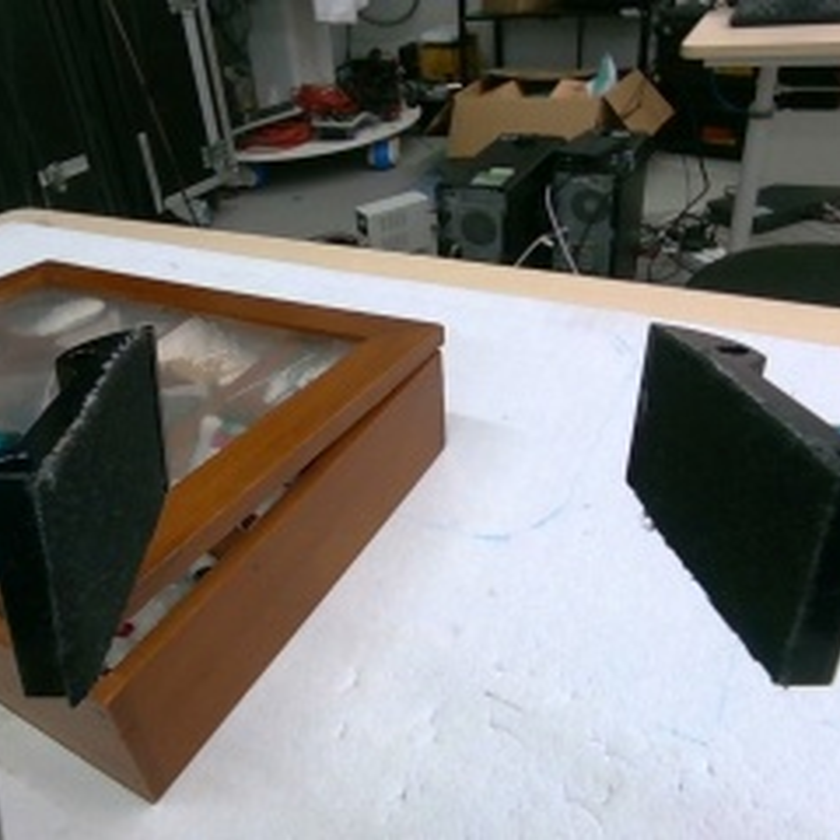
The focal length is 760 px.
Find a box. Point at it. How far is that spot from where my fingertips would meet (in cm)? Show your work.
Where the fingertips would meet: pixel (399, 463), depth ≈ 11.2 cm
Box: pixel (523, 99), depth ≈ 241.5 cm
Ahead = object depth − fingertip depth = 241.5 − 11.2 = 230.3 cm
Right of the fingertips ≈ 57.7 cm
Down from the fingertips ≈ -102.3 cm
Straight-line distance = √(ahead² + right² + down²) = √(230.3² + 57.7² + (-102.3)²) = 258.5 cm
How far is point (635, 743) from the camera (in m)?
0.222
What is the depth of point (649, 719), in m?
0.228
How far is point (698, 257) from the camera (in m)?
1.874
